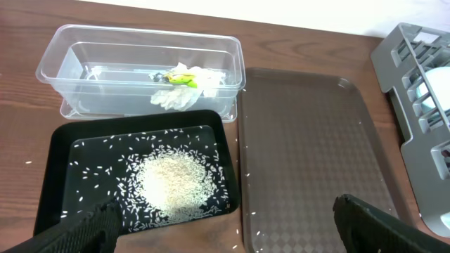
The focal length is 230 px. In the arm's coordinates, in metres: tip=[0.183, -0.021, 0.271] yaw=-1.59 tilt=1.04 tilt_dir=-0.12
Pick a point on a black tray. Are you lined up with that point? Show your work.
Black tray: pixel (53, 182)
Spot straight below the gripper: below the image
Error right in the image ≈ -0.214 m
Error up in the image ≈ 0.087 m
Image right, in the arm's axes = (cos(yaw), sin(yaw)) = (cos(-1.59), sin(-1.59)) = (-0.019, -1.000)
Image up, in the arm's axes = (-sin(yaw), cos(yaw)) = (1.000, -0.019)
Move = error right · image right + error up · image up = -0.214 · (-0.019, -1.000) + 0.087 · (1.000, -0.019) = (0.091, 0.212) m
Goal = tip + move = (0.183, -0.021) + (0.091, 0.212) = (0.274, 0.191) m
Distance to move = √(0.091² + 0.212²) = 0.231 m
Lined up (within 0.02 m)? 0.231 ≥ 0.02, so no
